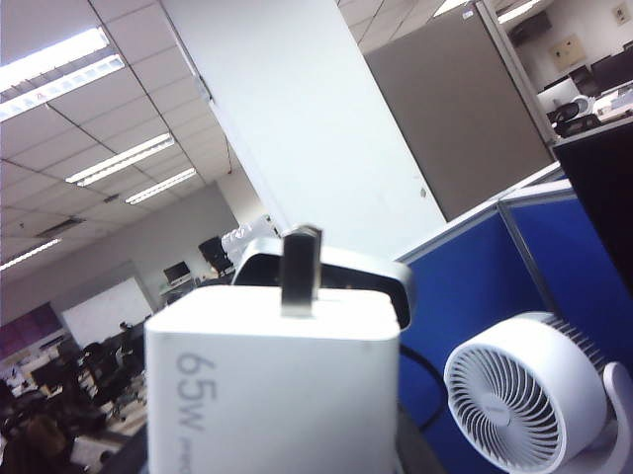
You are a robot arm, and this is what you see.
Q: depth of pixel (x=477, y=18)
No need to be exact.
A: About 186 centimetres
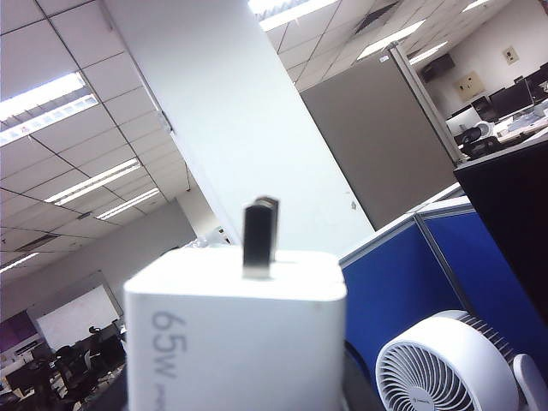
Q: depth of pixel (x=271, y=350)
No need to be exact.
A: About 8 centimetres
